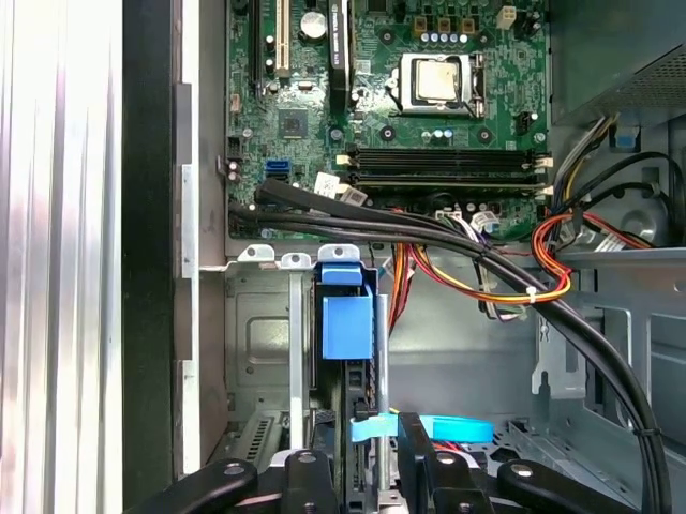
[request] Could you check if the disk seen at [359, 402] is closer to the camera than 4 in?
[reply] no
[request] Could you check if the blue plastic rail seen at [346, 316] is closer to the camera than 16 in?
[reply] yes
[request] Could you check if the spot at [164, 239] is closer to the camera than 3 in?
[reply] no
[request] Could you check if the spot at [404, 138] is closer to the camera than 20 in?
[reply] yes
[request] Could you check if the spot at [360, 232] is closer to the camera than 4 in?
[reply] no
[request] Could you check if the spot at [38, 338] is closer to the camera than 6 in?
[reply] no
